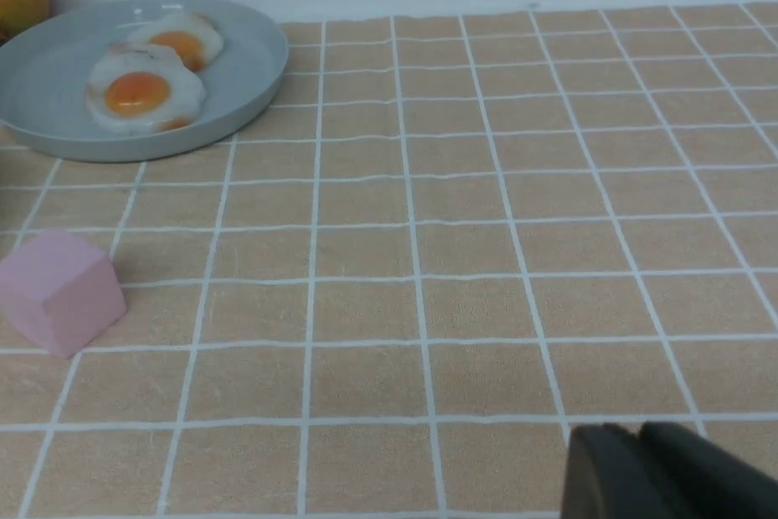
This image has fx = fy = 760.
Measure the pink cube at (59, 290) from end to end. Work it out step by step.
Physical size: about 5.2 cm
Endpoints: (11, 325), (108, 256)
Size in the image = sqrt((108 - 11)^2 + (325 - 256)^2) = 119 px
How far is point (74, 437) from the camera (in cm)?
28.5
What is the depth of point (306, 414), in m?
0.29
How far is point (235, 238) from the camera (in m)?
0.37
